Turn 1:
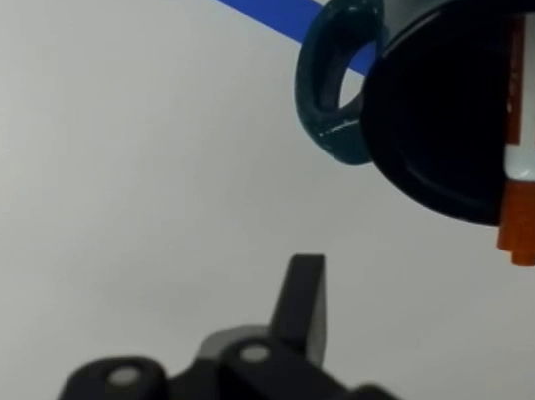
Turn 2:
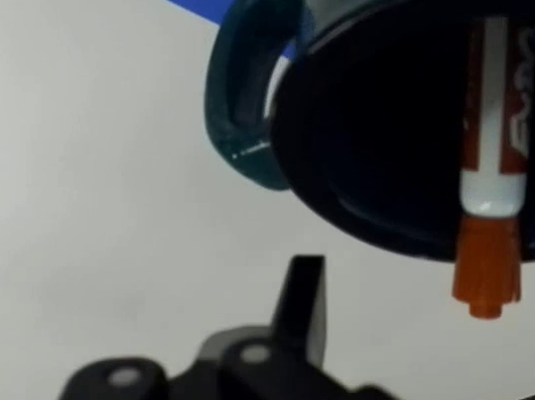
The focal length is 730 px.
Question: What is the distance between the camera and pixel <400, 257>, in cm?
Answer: 41.3 centimetres

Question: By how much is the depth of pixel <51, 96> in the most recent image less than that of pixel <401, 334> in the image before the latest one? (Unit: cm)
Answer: 22.9 centimetres

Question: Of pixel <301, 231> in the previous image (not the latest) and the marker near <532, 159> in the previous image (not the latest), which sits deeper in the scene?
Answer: pixel <301, 231> in the previous image (not the latest)

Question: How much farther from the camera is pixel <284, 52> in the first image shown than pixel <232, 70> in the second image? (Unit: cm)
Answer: 10.8 centimetres

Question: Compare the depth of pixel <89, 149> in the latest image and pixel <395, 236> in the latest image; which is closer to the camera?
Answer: pixel <395, 236> in the latest image

